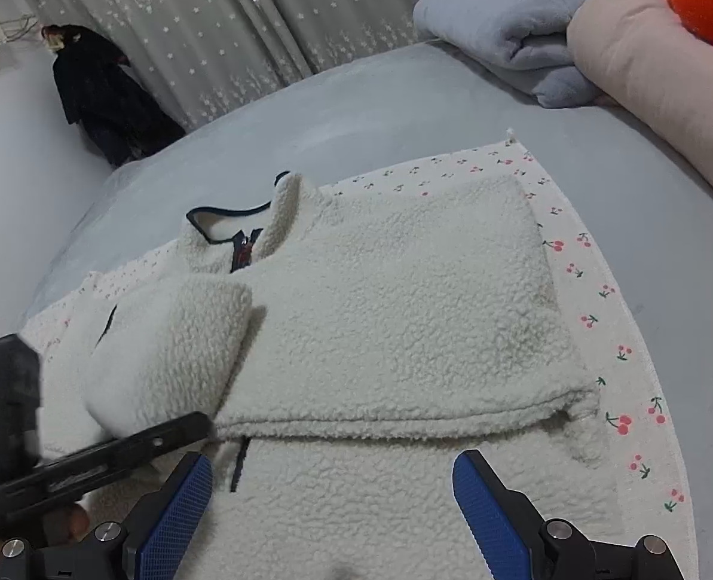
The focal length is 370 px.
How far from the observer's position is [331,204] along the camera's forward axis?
14.82 inches

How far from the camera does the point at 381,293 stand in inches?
10.32

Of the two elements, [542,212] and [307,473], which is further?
[542,212]

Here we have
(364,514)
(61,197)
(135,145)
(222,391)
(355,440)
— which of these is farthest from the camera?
(135,145)

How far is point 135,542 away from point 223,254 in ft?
1.209

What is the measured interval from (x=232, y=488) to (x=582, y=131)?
535mm

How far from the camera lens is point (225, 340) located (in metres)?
0.253

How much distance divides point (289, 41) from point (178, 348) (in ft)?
6.962

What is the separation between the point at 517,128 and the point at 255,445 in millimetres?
477

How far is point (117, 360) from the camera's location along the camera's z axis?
235 millimetres

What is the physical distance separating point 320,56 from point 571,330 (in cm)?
216.7

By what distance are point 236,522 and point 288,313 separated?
0.154 m

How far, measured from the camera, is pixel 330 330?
252 millimetres

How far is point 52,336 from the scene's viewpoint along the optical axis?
52.9 centimetres

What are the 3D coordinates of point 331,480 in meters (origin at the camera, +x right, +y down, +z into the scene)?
(-0.013, 0.103, 0.184)

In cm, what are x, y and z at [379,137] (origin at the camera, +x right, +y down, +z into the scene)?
(3.7, -23.6, 54.2)

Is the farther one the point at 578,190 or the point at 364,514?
the point at 578,190

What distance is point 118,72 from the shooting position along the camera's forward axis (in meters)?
1.600

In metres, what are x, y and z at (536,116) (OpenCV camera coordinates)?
(0.254, -0.258, 0.446)

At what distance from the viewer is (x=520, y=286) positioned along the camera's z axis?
8.13 inches

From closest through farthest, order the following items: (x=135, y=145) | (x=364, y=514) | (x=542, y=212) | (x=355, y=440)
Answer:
(x=364, y=514) < (x=355, y=440) < (x=542, y=212) < (x=135, y=145)

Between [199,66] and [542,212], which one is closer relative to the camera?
[542,212]

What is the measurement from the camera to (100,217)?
3.336ft
